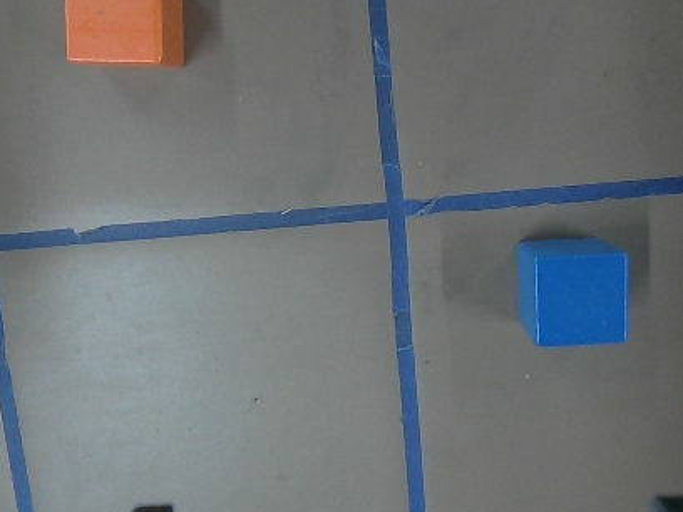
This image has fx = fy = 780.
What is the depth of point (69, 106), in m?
0.452
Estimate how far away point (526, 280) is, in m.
0.433
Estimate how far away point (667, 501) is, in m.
0.141
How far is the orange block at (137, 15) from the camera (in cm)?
42.3
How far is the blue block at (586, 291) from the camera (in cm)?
42.9
